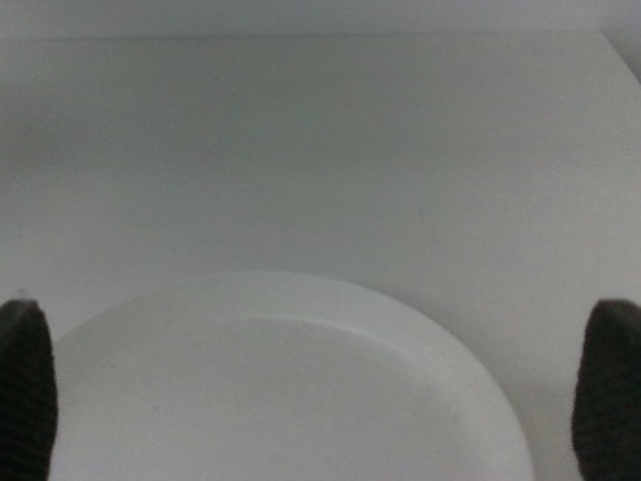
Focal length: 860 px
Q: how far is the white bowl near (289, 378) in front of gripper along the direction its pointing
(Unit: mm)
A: 178 millimetres along the approach axis.
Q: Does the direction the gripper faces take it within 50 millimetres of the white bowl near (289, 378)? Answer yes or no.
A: No.
